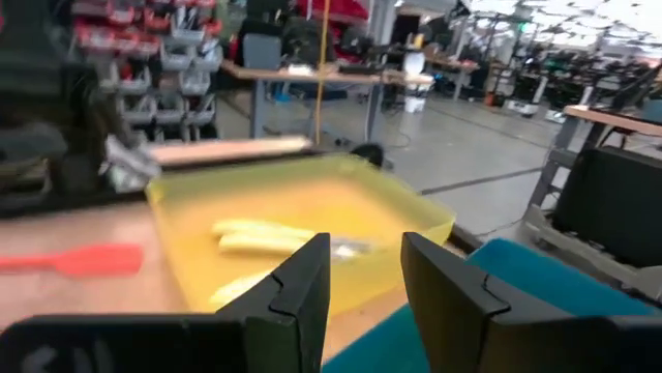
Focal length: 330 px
Which is nearer to the fingertips of the gripper, the yellow plastic tray seen at 327,193 or the red spoon seen at 109,259? red spoon
